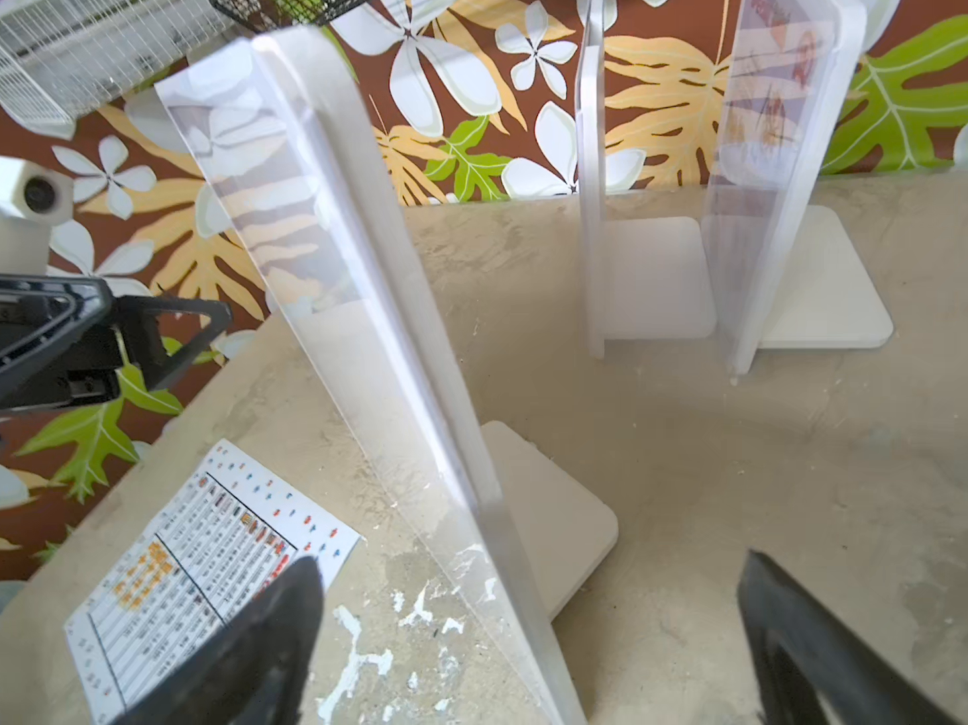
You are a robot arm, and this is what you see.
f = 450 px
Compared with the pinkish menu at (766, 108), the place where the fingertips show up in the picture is lower.
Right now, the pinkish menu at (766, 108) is 263 millimeters from the gripper tips.
